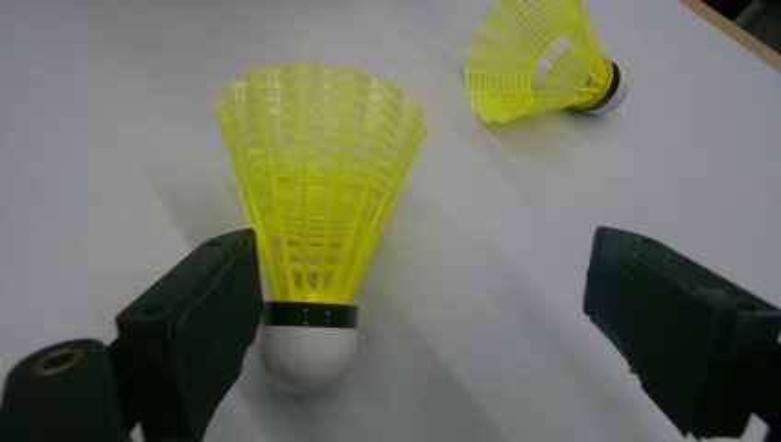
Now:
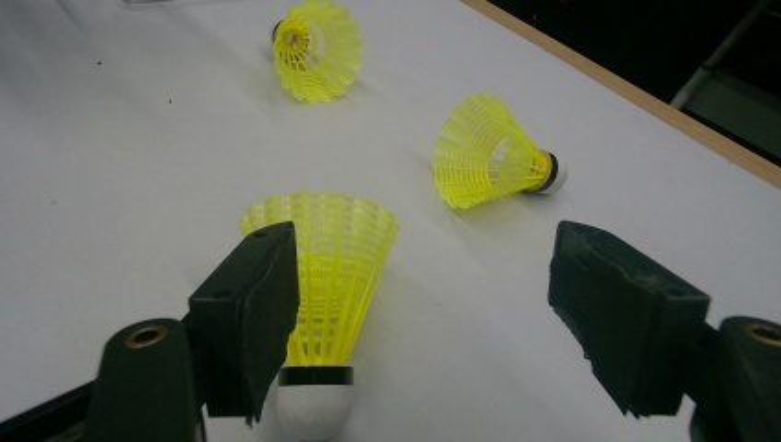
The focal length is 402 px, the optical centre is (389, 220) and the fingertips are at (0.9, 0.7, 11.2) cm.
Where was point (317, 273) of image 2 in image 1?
[316, 180]
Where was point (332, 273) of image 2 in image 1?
[336, 182]
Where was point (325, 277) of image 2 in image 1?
[326, 186]
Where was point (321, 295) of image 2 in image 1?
[320, 211]
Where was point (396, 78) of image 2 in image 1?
out of view
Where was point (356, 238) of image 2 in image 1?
[371, 136]
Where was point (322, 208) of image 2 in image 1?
[326, 89]
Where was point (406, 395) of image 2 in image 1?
[420, 341]
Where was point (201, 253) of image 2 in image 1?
[174, 156]
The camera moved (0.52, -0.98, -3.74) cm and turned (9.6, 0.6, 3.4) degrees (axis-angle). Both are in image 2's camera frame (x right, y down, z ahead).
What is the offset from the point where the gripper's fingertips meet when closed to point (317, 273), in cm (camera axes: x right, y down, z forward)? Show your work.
Same point in image 1: (316, 180)
Lens distortion: small
With the camera's turn undone = (316, 180) rotated by (-9.6, -0.6, -3.4) degrees = (312, 252)
Disparity in y = 252 - 273 = -21 px
Pixels from centre = 252 - 220 = 32 px
Depth = (focal length × move down - pixels from centre × move ahead) / disparity = (402 × (-0.98) - 32 × (-3.74)) / (-21) = (-393.96 - (-119.68)) / (-21) = -274.28 / (-21) = 13.1 cm
Right of the camera = (x - centre x) × depth / focal length = (317 - 389) × 13.1 / 402 = -2.3 cm
Down from the camera = (y - centre y) × depth / focal length = (273 - 220) × 13.1 / 402 = 1.7 cm
From the fingertips = (right, down, depth) - fingertips = (-2.3, 1.7, 13.1) - (0.9, 0.7, 11.2) = (-3.2, 1.0, 1.9) cm
Between the fingers? maybe
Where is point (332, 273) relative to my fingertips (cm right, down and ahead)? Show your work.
Same point in image 1: (336, 182)
Lens distortion: small
With the camera's turn undone = (336, 182) rotated by (-9.6, -0.6, -3.4) degrees = (332, 253)
Disparity in y = 253 - 273 = -20 px
Pixels from centre = 253 - 220 = 33 px
Depth = (focal length × move down - pixels from centre × move ahead) / disparity = (402 × (-0.98) - 33 × (-3.74)) / (-20) = (-393.96 - (-123.42)) / (-20) = -270.54 / (-20) = 13.5 cm
Right of the camera = (x - centre x) × depth / focal length = (332 - 389) × 13.5 / 402 = -1.9 cm
Down from the camera = (y - centre y) × depth / focal length = (273 - 220) × 13.5 / 402 = 1.8 cm
From the fingertips = (right, down, depth) - fingertips = (-1.9, 1.8, 13.5) - (0.9, 0.7, 11.2) = (-2.8, 1.1, 2.3) cm
Between the fingers? no
